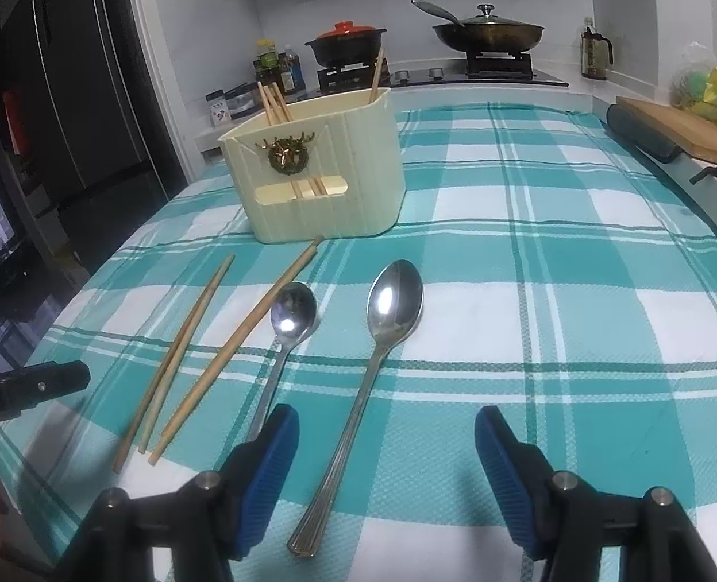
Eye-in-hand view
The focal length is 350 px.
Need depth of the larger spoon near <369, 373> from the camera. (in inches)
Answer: 8.4 inches or so.
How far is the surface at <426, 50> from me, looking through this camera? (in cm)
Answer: The camera is 107.8 centimetres from the surface at <426, 50>.
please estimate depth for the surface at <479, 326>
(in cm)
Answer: The depth is 22.6 centimetres.
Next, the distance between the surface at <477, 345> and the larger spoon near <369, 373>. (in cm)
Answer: Roughly 7.1 centimetres.
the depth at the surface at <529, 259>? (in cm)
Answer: It's 26.7 centimetres away.
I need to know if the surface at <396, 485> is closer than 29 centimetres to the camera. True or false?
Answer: true
